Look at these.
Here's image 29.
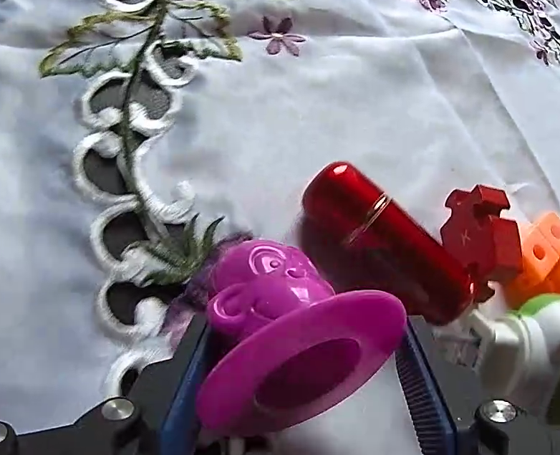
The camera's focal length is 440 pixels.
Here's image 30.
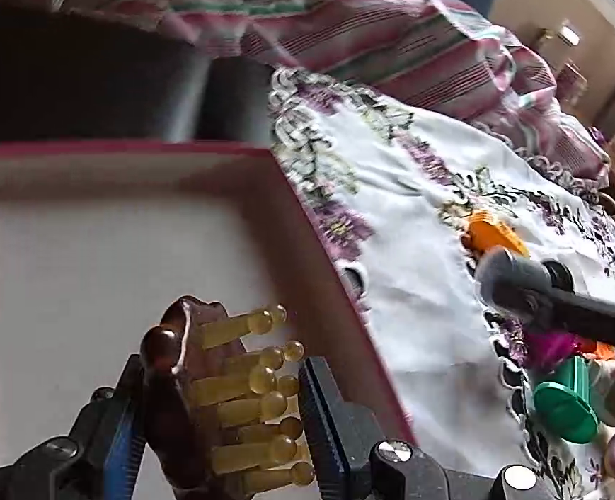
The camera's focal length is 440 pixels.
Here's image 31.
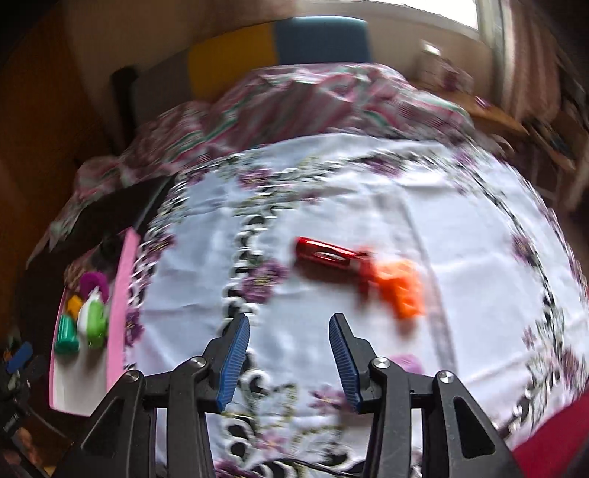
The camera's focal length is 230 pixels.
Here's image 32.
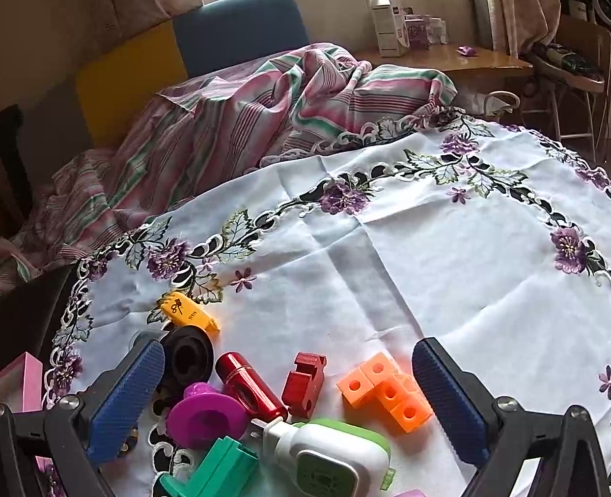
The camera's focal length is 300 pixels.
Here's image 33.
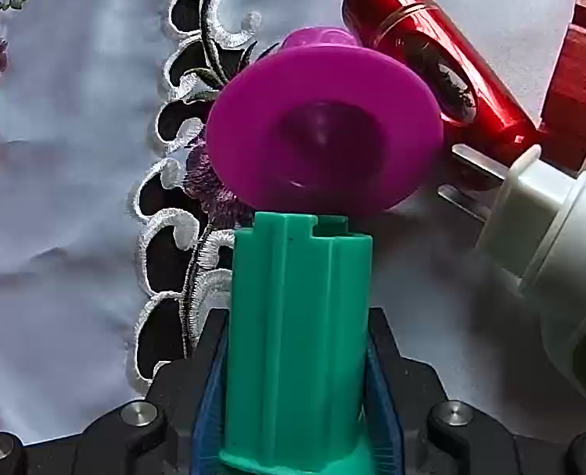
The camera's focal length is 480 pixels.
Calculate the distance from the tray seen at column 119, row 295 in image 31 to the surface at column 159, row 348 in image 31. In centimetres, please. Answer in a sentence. Going straight from the tray seen at column 119, row 295 in image 31 to the surface at column 159, row 348 in image 31 covers 10.0 cm.
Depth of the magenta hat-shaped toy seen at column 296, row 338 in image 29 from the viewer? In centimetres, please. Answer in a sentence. The range from the camera to the magenta hat-shaped toy seen at column 296, row 338 in image 29 is 9.0 cm.
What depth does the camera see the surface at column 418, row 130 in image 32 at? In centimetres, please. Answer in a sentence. Along the camera's viewing axis, the surface at column 418, row 130 in image 32 is 44.5 cm out.
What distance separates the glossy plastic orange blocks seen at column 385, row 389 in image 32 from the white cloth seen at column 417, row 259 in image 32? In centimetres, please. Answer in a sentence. A straight line from the glossy plastic orange blocks seen at column 385, row 389 in image 32 to the white cloth seen at column 417, row 259 in image 32 would be 13.5 cm long.
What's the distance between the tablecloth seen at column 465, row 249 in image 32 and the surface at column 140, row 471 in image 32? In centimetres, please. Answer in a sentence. The real-world distance between the tablecloth seen at column 465, row 249 in image 32 and the surface at column 140, row 471 in image 32 is approximately 36.0 cm.
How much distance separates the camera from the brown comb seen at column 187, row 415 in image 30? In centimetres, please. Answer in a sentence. The brown comb seen at column 187, row 415 in image 30 sits 9.6 cm from the camera.
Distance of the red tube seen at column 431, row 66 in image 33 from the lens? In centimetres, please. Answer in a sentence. The red tube seen at column 431, row 66 in image 33 has a depth from the camera of 11.5 cm.
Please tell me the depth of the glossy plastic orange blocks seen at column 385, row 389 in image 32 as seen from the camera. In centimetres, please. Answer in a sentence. The camera depth at the glossy plastic orange blocks seen at column 385, row 389 in image 32 is 18.2 cm.
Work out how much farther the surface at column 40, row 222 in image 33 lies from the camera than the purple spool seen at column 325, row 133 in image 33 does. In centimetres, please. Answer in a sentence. Depth-wise, the surface at column 40, row 222 in image 33 exceeds the purple spool seen at column 325, row 133 in image 33 by 6.5 cm.
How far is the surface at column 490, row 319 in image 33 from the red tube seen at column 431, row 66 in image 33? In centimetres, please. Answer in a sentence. As the crow flies, the surface at column 490, row 319 in image 33 to the red tube seen at column 431, row 66 in image 33 is 6.8 cm.
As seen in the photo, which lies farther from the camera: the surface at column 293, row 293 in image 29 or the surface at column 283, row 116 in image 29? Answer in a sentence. When the surface at column 293, row 293 in image 29 and the surface at column 283, row 116 in image 29 are compared by camera distance, the farther is the surface at column 283, row 116 in image 29.
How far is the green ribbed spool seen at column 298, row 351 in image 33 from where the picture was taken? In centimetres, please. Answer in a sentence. As far as I can tell, the green ribbed spool seen at column 298, row 351 in image 33 is 9.5 cm from the camera.
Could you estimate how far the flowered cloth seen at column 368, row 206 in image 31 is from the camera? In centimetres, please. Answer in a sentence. Looking through the camera, the flowered cloth seen at column 368, row 206 in image 31 is about 31.4 cm away.
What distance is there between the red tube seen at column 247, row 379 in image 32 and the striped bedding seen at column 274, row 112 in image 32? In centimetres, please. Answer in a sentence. A string stretched from the red tube seen at column 247, row 379 in image 32 to the striped bedding seen at column 274, row 112 in image 32 would measure 43.7 cm.
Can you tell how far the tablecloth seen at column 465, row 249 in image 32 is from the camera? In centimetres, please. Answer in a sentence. The range from the camera to the tablecloth seen at column 465, row 249 in image 32 is 27.1 cm.
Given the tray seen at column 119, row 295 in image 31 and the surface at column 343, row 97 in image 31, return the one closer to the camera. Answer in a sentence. Of the tray seen at column 119, row 295 in image 31 and the surface at column 343, row 97 in image 31, the shallower in depth is the tray seen at column 119, row 295 in image 31.
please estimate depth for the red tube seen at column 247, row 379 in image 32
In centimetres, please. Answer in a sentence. The red tube seen at column 247, row 379 in image 32 sits 20.5 cm from the camera.
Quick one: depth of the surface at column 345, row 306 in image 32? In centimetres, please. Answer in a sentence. The surface at column 345, row 306 in image 32 sits 26.2 cm from the camera.
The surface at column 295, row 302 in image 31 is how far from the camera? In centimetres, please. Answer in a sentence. The camera sees the surface at column 295, row 302 in image 31 at a depth of 23.5 cm.
